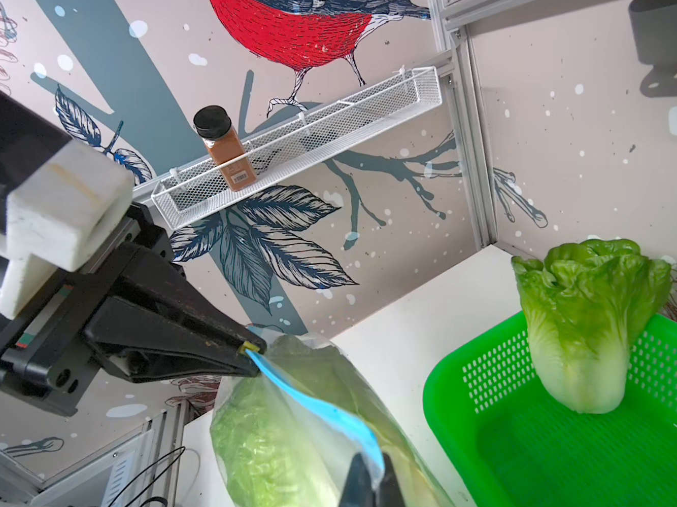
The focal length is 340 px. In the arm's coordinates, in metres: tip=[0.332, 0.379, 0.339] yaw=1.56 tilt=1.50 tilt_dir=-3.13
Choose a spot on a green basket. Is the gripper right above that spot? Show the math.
Green basket: pixel (670, 475)
Going straight down, the gripper lands: below the picture
Offset right in the picture ≈ 0.218 m
Offset up in the picture ≈ 0.138 m
Picture right, in the arm's axes = (cos(yaw), sin(yaw)) = (cos(1.56), sin(1.56)) = (0.011, 1.000)
Picture up, in the arm's axes = (-sin(yaw), cos(yaw)) = (-1.000, 0.011)
Move = offset right × picture right + offset up × picture up = 0.218 × (0.011, 1.000) + 0.138 × (-1.000, 0.011) = (-0.136, 0.220) m
New position = tip + move = (0.332, 0.379) + (-0.136, 0.220) = (0.196, 0.599) m
Distance to move = √((-0.136)² + 0.220²) = 0.259 m
Lined up (within 0.02 m)? 0.259 ≥ 0.02, so no
